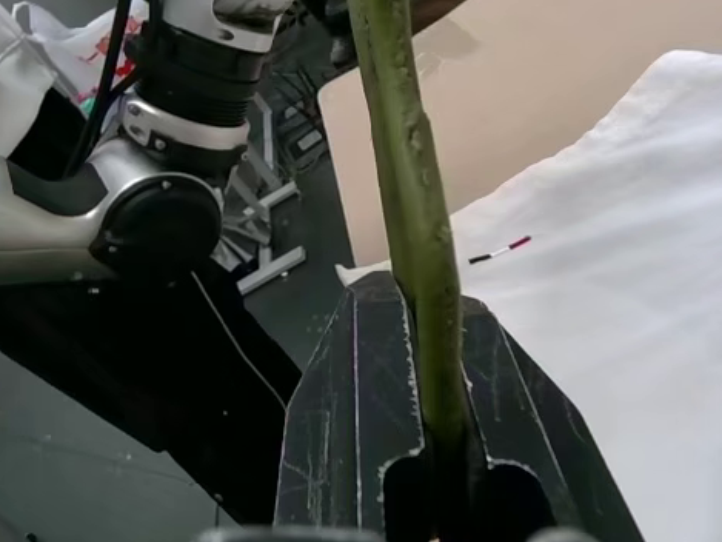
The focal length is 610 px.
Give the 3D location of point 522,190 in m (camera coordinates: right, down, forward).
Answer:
(0.100, -0.050, 0.374)

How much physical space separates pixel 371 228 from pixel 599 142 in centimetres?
16.7

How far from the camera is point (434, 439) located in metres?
0.064

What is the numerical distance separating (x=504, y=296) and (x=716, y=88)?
0.165 meters

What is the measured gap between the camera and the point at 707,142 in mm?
318

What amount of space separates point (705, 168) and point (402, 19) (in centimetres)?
30.1

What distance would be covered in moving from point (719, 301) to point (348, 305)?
24.1cm

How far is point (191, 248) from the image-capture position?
329 millimetres

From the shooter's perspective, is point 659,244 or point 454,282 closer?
point 454,282

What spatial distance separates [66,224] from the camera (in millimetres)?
296

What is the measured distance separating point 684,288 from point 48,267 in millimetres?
300

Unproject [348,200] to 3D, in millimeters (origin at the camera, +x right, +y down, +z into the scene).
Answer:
(-10, -58, 503)

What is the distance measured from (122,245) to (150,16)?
0.362ft

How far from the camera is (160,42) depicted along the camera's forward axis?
278mm

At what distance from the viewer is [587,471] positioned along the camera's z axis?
0.195ft

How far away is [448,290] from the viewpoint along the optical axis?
6.6 cm

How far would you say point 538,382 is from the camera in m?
0.067

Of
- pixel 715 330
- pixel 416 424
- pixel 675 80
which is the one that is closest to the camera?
pixel 416 424

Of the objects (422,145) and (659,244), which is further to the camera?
(659,244)

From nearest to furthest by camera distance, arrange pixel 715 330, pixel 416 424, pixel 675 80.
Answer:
pixel 416 424, pixel 715 330, pixel 675 80

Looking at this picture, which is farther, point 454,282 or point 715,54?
point 715,54

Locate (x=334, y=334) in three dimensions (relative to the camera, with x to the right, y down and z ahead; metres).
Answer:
(-0.003, 0.007, 0.072)

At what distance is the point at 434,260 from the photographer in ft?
0.215
